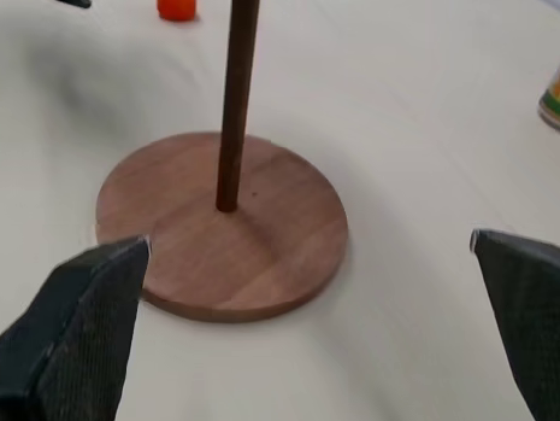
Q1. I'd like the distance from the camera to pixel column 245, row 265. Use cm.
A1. Its depth is about 23.5 centimeters.

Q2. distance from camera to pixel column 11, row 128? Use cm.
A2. The camera is 29.8 centimeters from pixel column 11, row 128.

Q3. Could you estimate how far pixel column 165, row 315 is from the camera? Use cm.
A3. Estimated at 22.0 centimeters.

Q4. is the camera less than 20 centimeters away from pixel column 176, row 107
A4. No.

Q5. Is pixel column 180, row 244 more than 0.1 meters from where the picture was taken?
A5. Yes.

